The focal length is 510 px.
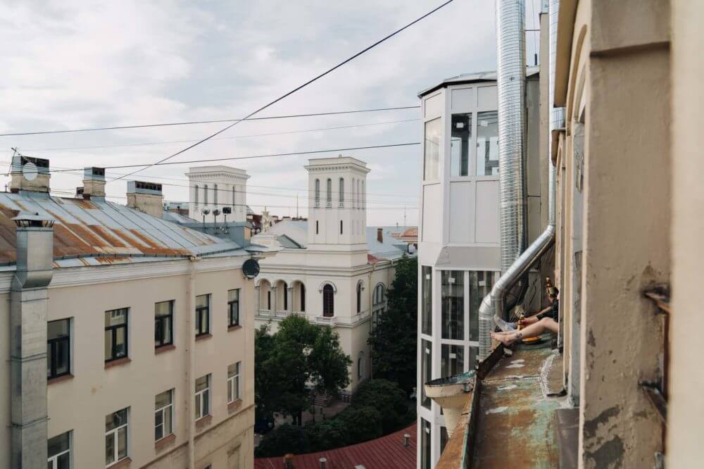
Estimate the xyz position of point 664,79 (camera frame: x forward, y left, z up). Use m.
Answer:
(1.67, -1.03, 0.51)

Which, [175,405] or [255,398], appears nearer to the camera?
[175,405]

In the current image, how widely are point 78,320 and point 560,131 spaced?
917cm

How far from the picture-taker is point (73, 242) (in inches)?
410

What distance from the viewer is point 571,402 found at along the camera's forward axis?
9.93 ft

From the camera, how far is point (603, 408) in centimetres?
180

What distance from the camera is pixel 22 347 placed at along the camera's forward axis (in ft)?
28.1

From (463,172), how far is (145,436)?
29.3 ft

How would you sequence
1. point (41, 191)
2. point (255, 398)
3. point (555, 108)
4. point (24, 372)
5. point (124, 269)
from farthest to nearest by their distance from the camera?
point (255, 398)
point (41, 191)
point (124, 269)
point (24, 372)
point (555, 108)

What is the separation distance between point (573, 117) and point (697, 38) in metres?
1.56

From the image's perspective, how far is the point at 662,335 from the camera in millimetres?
1690

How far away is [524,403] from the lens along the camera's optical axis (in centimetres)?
361

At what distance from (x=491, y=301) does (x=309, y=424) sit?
67.2ft

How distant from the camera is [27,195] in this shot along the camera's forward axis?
1232 centimetres

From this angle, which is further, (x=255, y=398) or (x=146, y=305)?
(x=255, y=398)

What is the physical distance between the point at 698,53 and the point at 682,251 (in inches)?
22.5

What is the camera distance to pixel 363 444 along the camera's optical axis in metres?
22.9

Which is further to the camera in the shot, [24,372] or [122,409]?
[122,409]

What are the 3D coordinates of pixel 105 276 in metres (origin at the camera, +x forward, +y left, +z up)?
(10.24, 4.98, -0.85)

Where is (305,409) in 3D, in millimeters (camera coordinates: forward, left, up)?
(26844, 2477, -9257)

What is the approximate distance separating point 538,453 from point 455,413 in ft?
5.23

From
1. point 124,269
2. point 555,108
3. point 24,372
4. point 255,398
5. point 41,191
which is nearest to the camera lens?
point 555,108

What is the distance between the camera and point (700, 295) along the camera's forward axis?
135cm
